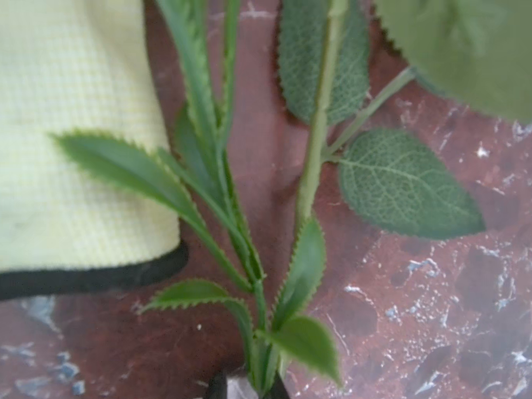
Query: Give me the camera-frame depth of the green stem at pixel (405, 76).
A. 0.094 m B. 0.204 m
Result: A
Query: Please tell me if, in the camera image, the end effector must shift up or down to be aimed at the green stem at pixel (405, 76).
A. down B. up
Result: B
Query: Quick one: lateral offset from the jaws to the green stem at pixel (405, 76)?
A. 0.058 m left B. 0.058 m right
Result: B
